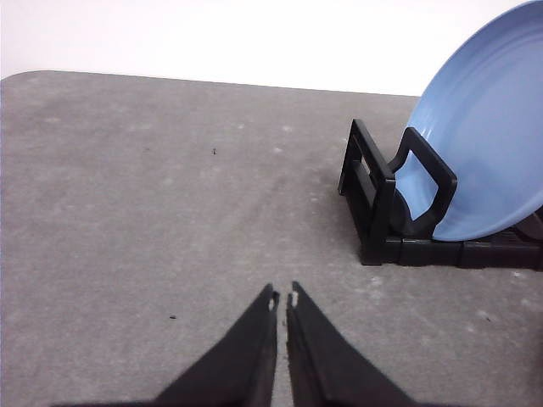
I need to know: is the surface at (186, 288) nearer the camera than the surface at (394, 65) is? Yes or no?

Yes.

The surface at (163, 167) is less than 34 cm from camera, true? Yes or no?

No.

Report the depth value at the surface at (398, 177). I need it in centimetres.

~39.1 cm.

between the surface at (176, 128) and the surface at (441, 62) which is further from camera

The surface at (441, 62).

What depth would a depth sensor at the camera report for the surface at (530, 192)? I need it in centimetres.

~26.6 cm.

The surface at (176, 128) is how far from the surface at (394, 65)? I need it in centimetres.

~41.6 cm.

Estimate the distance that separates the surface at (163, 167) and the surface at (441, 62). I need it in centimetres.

~54.4 cm.

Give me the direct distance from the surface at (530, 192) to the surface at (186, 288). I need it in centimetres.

~25.0 cm.

